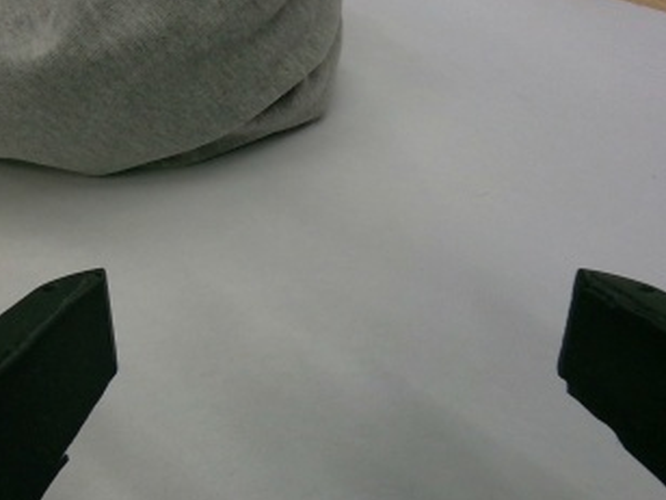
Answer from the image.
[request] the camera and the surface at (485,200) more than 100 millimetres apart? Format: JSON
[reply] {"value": true}
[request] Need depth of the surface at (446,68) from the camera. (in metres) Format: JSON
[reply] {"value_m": 0.242}
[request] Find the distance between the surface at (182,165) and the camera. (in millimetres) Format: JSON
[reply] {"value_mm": 179}
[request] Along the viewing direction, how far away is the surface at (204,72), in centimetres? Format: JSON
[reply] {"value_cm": 14.1}
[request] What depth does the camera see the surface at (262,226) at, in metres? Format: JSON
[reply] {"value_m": 0.165}
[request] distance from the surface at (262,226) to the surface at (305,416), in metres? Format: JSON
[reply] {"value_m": 0.069}
